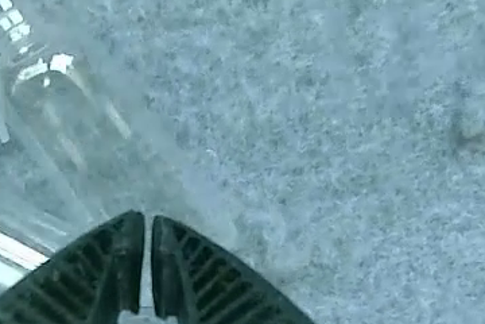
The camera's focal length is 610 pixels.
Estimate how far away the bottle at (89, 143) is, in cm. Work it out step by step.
True span ≈ 4.2 cm
Endpoints: (53, 173), (141, 103)
Apparent span = √((141 - 53)² + (173 - 103)²) = 112 px
Distance = focal length × true span / apparent span = 610 × 4.2 / 112 = 22.9 cm
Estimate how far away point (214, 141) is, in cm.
22.6
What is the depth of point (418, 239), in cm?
22.6
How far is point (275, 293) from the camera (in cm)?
10.4
